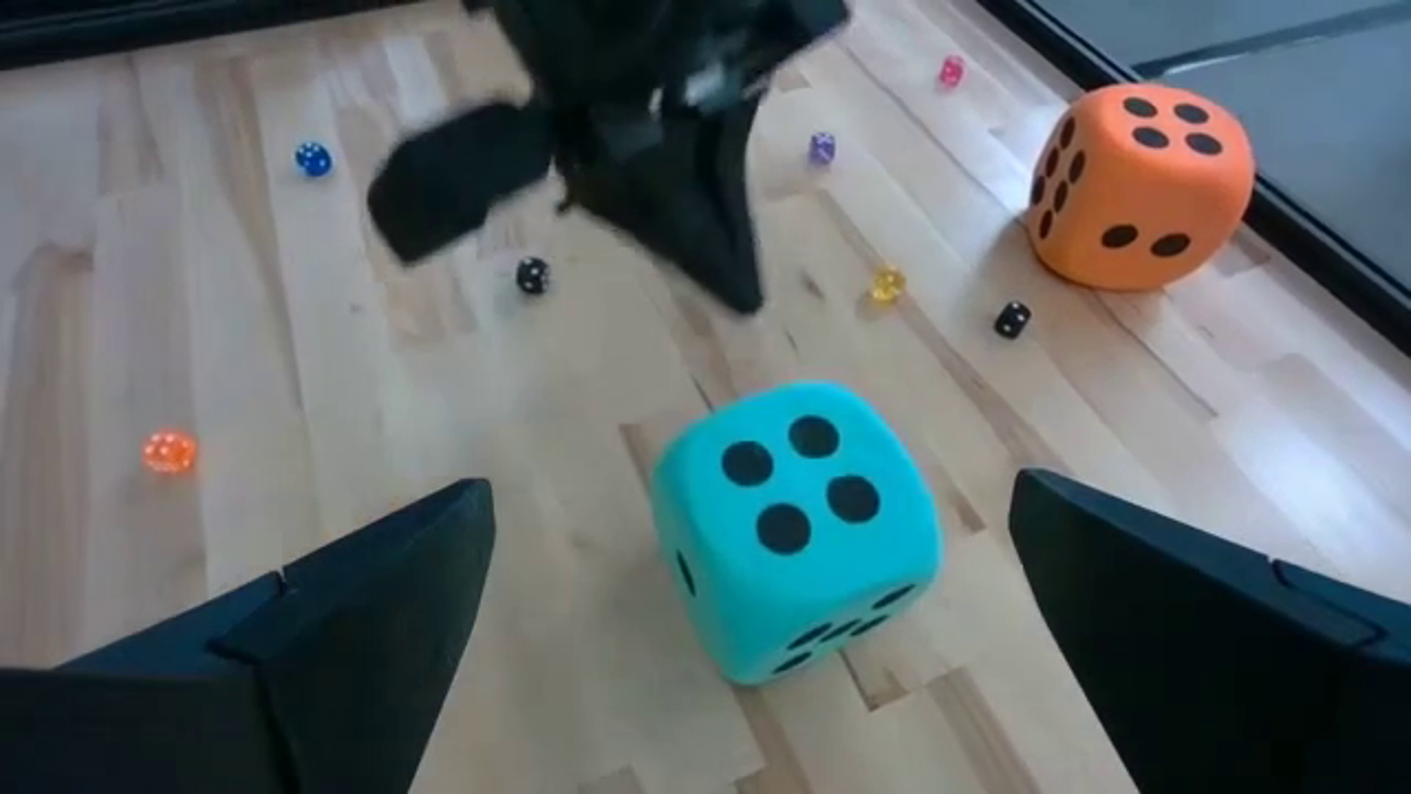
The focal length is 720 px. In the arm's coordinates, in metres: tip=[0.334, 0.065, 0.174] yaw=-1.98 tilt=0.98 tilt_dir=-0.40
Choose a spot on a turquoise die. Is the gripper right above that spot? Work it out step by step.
Turquoise die: at (790, 497)
Going straight down, the gripper lands at: (740, 740)
Gap right in the image ≈ 0.016 m
Gap up in the image ≈ 0.059 m
Image right, in the arm's axes = (cos(yaw), sin(yaw)) = (cos(-1.98), sin(-1.98)) = (-0.398, -0.917)
Image up, in the arm's axes = (-sin(yaw), cos(yaw)) = (0.917, -0.398)
Move = gap right × image right + gap up × image up = 0.016 × (-0.398, -0.917) + 0.059 × (0.917, -0.398) = (0.048, -0.038) m
Target = tip + move = (0.334, 0.065) + (0.048, -0.038) = (0.382, 0.027) m
Length of the move = √(0.048² + (-0.038)²) = 0.061 m
Lined up (within 0.02 m)? 0.061 ≥ 0.02, so no
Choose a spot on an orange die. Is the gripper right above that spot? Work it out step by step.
Orange die: at (1143, 173)
Going straight down, the gripper lands at: (740, 740)
Gap right in the image ≈ 0.196 m
Gap up in the image ≈ 0.233 m
Image right, in the arm's axes = (cos(yaw), sin(yaw)) = (cos(-1.98), sin(-1.98)) = (-0.398, -0.917)
Image up, in the arm's axes = (-sin(yaw), cos(yaw)) = (0.917, -0.398)
Move = gap right × image right + gap up × image up = 0.196 × (-0.398, -0.917) + 0.233 × (0.917, -0.398) = (0.136, -0.272) m
Target = tip + move = (0.334, 0.065) + (0.136, -0.272) = (0.470, -0.207) m
Length of the move = √(0.136² + (-0.272)²) = 0.304 m
Lined up (within 0.02 m)? 0.304 ≥ 0.02, so no
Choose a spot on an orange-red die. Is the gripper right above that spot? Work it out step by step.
Orange-red die: at (168, 453)
Going straight down, the gripper lands at: (740, 740)
Gap right in the image ≈ -0.244 m
Gap up in the image ≈ 0.109 m
Image right, in the arm's axes = (cos(yaw), sin(yaw)) = (cos(-1.98), sin(-1.98)) = (-0.398, -0.917)
Image up, in the arm's axes = (-sin(yaw), cos(yaw)) = (0.917, -0.398)
Move = gap right × image right + gap up × image up = -0.244 × (-0.398, -0.917) + 0.109 × (0.917, -0.398) = (0.197, 0.180) m
Target = tip + move = (0.334, 0.065) + (0.197, 0.180) = (0.531, 0.245) m
Length of the move = √(0.197² + 0.180²) = 0.267 m
Lined up (within 0.02 m)? 0.267 ≥ 0.02, so no
